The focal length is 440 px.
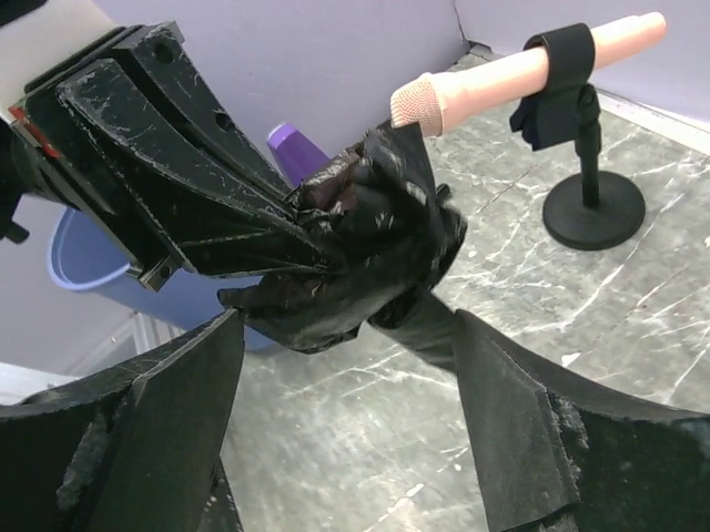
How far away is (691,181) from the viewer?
0.495 m

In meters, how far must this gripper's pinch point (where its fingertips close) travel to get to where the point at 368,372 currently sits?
0.419

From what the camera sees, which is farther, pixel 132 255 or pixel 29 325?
pixel 29 325

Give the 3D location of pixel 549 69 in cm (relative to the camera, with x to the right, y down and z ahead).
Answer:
(14.7, -15.4, 34.2)

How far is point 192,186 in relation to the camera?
0.552 ft

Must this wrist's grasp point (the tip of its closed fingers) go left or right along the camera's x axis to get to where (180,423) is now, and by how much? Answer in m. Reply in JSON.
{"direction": "left", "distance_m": 0.036}

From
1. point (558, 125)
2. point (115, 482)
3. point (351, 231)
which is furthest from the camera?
point (558, 125)

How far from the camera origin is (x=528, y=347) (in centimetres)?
48.1

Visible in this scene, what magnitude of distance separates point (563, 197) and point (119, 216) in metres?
0.502

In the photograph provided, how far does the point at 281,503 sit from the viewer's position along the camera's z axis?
0.514 m

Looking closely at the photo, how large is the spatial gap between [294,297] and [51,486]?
129mm

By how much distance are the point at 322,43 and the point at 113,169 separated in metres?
0.605

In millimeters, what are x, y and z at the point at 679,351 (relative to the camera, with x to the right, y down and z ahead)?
(306, 86, 417)

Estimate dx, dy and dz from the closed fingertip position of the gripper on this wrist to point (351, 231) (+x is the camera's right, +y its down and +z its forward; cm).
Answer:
(0.0, -3.1, 2.5)

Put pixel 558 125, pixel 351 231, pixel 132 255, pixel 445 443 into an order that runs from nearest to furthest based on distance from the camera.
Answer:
pixel 351 231 < pixel 132 255 < pixel 558 125 < pixel 445 443

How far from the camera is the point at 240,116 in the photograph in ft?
2.246

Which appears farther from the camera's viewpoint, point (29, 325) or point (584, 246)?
point (29, 325)

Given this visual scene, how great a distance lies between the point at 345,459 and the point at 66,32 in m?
0.479

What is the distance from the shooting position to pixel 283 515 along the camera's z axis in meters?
0.506

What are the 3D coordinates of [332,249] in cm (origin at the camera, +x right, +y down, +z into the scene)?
(-1.3, -0.6, 17.9)

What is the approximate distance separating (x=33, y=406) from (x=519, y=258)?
53.3 centimetres

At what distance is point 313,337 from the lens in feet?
0.638

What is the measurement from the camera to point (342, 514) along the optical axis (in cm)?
47.8

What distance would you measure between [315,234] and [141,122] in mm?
77

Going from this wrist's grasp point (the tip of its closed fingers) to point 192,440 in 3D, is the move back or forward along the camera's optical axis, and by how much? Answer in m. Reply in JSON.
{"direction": "back", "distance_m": 0.046}

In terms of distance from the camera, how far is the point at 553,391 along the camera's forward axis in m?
0.078

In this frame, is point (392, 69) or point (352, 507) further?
point (392, 69)
